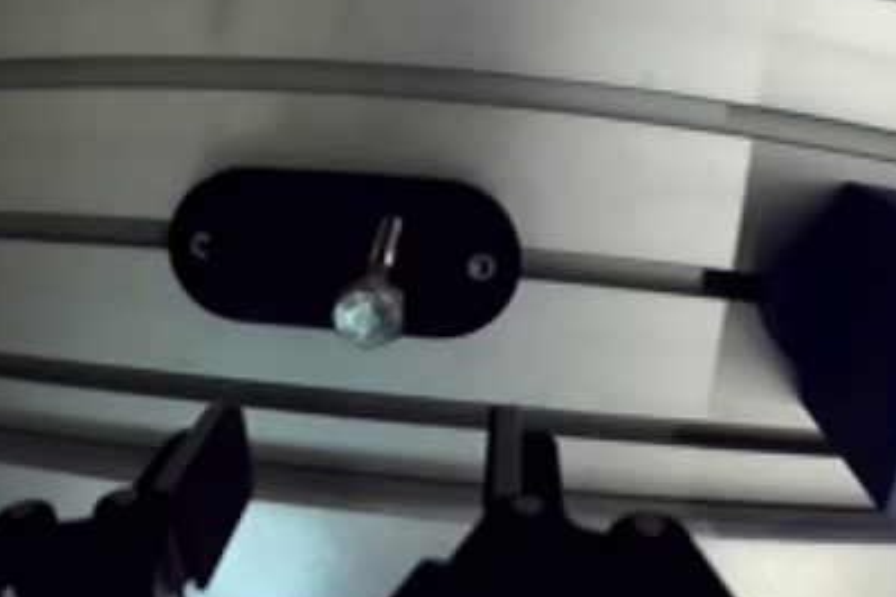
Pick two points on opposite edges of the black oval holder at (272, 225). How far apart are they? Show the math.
Physical size ≈ 10.3 cm
Edges: (168, 239), (520, 265)
Size in pixels = √((520 - 168)² + (265 - 239)²) = 353 px
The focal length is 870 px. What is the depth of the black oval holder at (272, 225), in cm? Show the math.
Depth = focal length × physical size / size in pixels = 870 × 10.3 / 353 = 25.4 cm
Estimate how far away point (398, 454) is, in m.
0.27
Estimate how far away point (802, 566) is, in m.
0.28
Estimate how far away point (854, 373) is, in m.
0.23
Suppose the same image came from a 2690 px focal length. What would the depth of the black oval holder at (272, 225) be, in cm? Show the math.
Depth = focal length × physical size / size in pixels = 2690 × 10.3 / 353 = 78.5 cm
